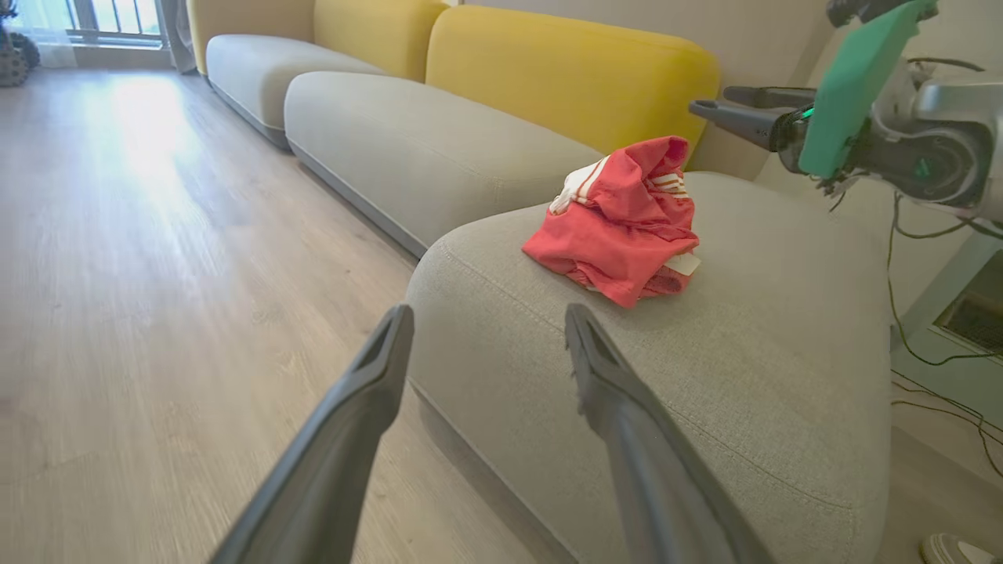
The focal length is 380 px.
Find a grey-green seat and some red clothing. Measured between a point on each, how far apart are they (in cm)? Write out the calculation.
Grey-green seat: at (744, 338), depth ≈ 39.0 cm
Red clothing: at (619, 228), depth ≈ 40.0 cm
Difference across the image ≈ 17.2 cm
Depth difference = 40.0 − 39.0 = 1.0 cm
Straight-line distance = √(difference across the image² + depth difference²) = √(17.2² + 1.0²) = 17.2 cm
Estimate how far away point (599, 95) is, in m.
1.158
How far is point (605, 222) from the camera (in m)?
0.402
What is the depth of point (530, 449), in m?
0.424
